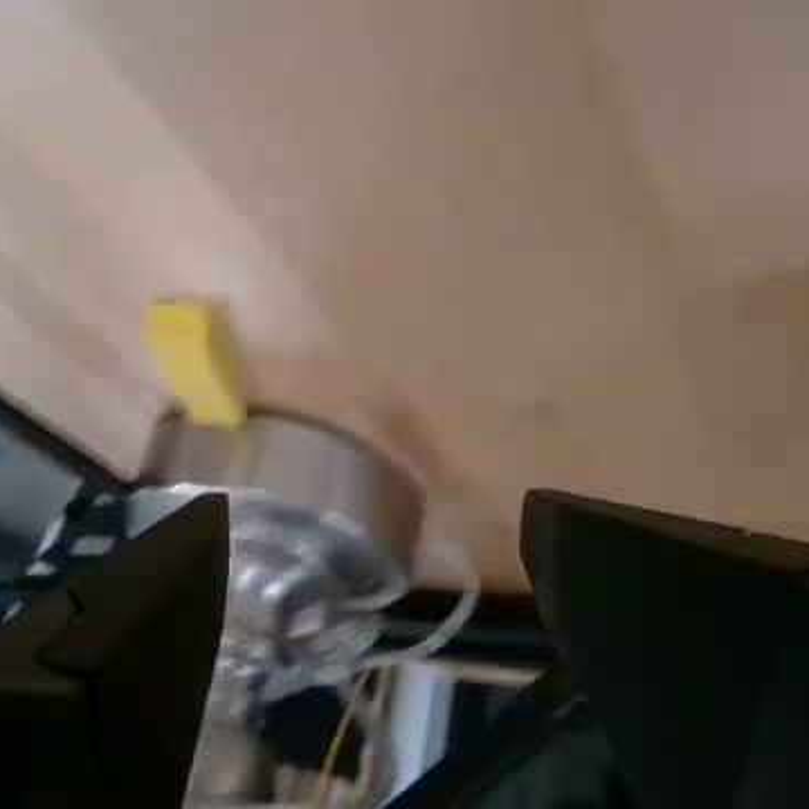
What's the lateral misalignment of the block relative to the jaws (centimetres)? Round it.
5 cm left.

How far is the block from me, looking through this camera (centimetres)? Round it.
~24 cm.

